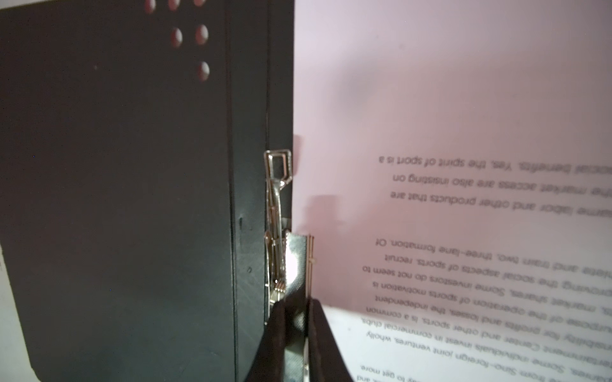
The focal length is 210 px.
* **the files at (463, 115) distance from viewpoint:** 0.08 metres.
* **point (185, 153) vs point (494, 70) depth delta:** 0.04 metres.
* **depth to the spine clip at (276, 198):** 0.11 metres.
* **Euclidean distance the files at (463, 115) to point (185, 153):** 0.13 metres.
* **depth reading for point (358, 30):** 0.08 metres.
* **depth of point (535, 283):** 0.08 metres.
